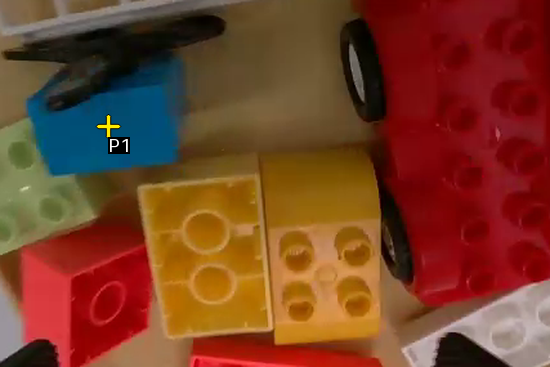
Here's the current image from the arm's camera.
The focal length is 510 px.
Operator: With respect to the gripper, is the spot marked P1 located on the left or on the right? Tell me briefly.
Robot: The spot marked P1? left.
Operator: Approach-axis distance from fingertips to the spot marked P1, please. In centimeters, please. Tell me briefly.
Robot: Something like 4.3 cm.
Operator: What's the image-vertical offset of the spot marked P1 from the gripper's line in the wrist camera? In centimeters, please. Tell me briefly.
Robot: Offset is 3.2 cm up.
